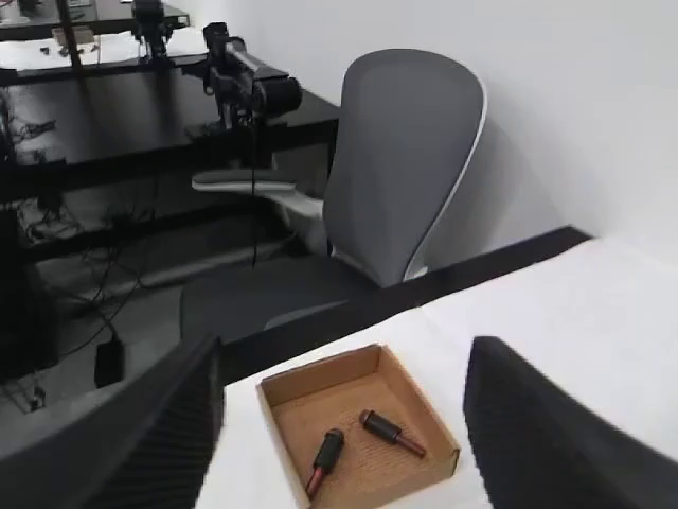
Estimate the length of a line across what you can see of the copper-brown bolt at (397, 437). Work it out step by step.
Physical size ≈ 7.2 cm
Opposite edges: (360, 414), (424, 454)
Apparent size = √((424 - 360)² + (454 - 414)²) = 75 px
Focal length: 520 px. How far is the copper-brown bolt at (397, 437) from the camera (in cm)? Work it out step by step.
Depth = focal length × physical size / apparent size = 520 × 7.2 / 75 = 49.9 cm
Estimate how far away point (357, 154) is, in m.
1.162
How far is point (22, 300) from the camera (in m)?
1.433
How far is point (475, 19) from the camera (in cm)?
100.3
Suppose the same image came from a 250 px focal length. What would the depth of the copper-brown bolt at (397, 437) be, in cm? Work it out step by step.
Depth = focal length × physical size / apparent size = 250 × 7.2 / 75 = 24.0 cm
